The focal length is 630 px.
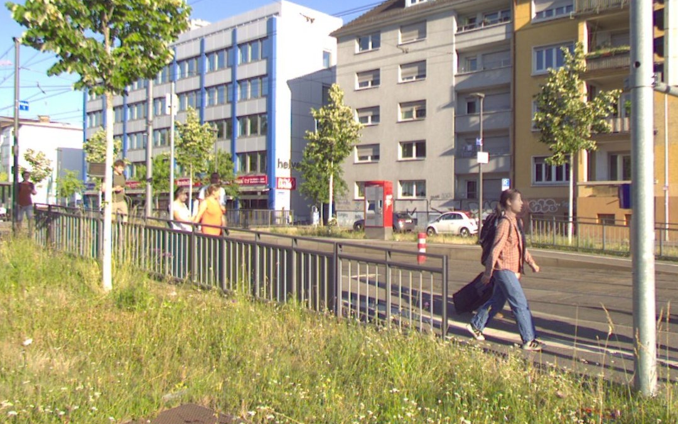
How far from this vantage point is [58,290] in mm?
8872

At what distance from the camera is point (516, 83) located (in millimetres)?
39012

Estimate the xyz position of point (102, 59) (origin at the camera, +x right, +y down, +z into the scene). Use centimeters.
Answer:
(-288, -179, 757)

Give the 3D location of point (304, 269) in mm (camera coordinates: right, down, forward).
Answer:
(-400, 652, 7370)

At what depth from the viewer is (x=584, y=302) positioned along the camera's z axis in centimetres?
928

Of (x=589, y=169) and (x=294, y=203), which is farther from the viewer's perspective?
(x=294, y=203)

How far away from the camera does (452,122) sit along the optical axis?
138ft

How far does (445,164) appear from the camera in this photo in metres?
42.5

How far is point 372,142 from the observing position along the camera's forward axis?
46.9 metres

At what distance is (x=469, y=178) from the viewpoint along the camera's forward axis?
42572mm

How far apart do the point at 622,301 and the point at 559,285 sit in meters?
2.12

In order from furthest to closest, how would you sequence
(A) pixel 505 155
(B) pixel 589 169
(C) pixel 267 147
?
(C) pixel 267 147, (A) pixel 505 155, (B) pixel 589 169

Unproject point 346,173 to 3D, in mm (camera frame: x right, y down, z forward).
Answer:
(619, -2935, 48684)

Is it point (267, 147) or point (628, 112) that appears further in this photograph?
point (267, 147)

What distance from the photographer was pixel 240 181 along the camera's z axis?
57261mm

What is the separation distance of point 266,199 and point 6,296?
47.5m

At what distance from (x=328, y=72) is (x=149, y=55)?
52.8m

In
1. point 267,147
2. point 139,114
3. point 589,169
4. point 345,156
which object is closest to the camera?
point 345,156

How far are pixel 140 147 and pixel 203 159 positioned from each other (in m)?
40.3

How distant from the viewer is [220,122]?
60.0 metres

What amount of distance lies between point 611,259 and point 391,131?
102 feet

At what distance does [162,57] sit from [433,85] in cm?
3677

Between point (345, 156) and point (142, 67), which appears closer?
point (142, 67)
